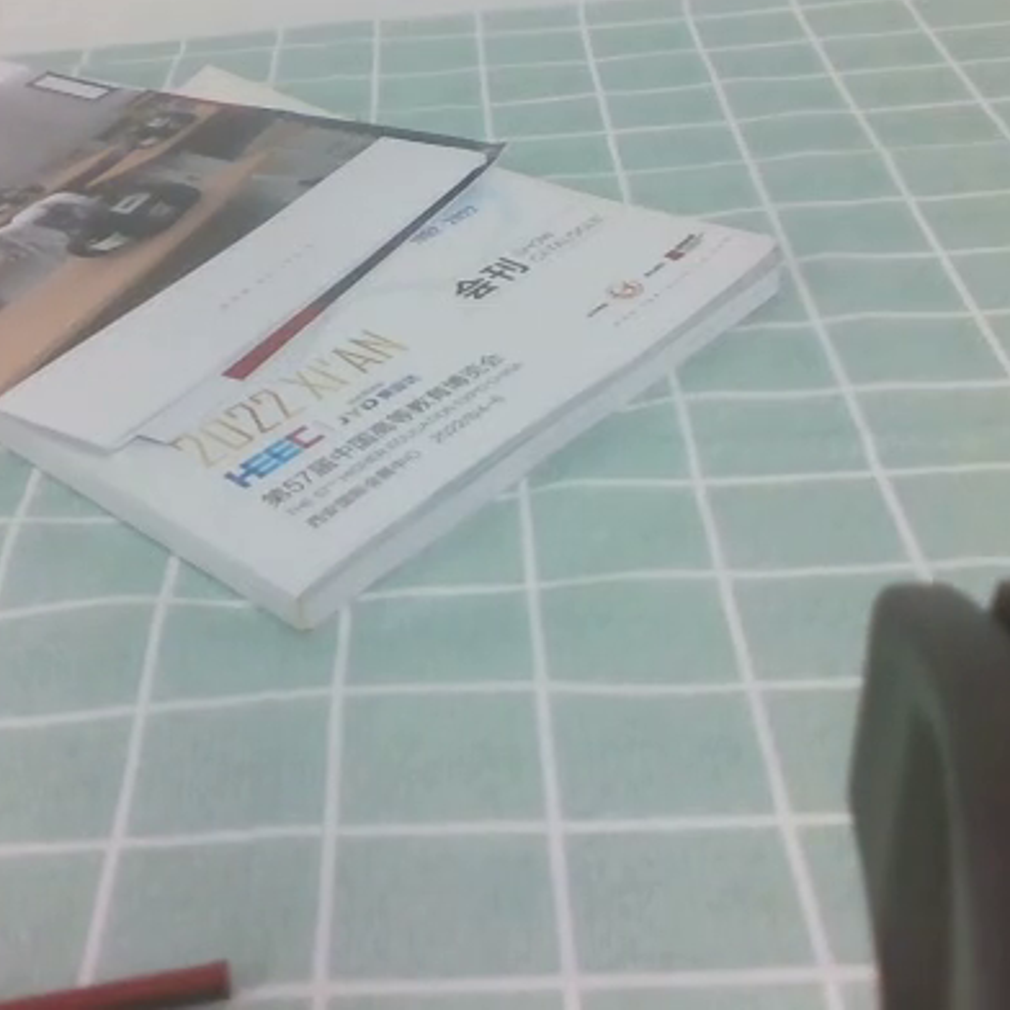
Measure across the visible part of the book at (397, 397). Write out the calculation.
True size ≈ 23.1 cm
Opposite edges: (108, 510), (774, 252)
Apparent size = √((774 - 108)² + (510 - 252)²) = 714 px
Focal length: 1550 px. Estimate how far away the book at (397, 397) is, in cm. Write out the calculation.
Distance from the camera = focal length · true size / apparent size = 1550 · 23.1 / 714 = 50.1 cm
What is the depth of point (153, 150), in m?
0.631
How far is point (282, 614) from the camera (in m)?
0.396
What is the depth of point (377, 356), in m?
0.482
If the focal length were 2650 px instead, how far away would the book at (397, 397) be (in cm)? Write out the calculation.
Distance from the camera = focal length · true size / apparent size = 2650 · 23.1 / 714 = 85.7 cm
